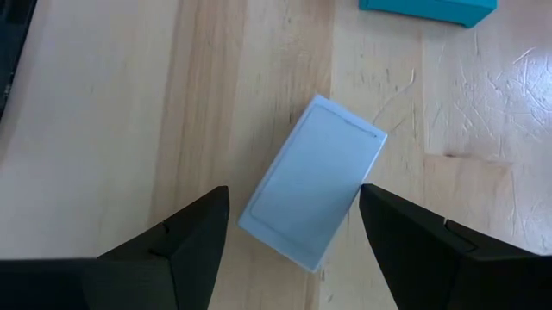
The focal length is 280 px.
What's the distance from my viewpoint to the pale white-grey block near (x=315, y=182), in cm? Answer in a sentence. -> The depth of the pale white-grey block near (x=315, y=182) is 10.9 centimetres.
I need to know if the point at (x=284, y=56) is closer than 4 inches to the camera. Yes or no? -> No.
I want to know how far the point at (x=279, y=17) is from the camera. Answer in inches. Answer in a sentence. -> The camera is separated from the point at (x=279, y=17) by 5.5 inches.
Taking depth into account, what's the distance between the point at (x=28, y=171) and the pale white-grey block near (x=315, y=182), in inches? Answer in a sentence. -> The actual distance between the point at (x=28, y=171) and the pale white-grey block near (x=315, y=182) is close to 4.7 inches.
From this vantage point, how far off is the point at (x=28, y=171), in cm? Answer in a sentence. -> The camera is separated from the point at (x=28, y=171) by 11.6 centimetres.
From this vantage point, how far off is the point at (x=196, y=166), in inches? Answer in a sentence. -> From the viewpoint of this photo, the point at (x=196, y=166) is 4.8 inches away.
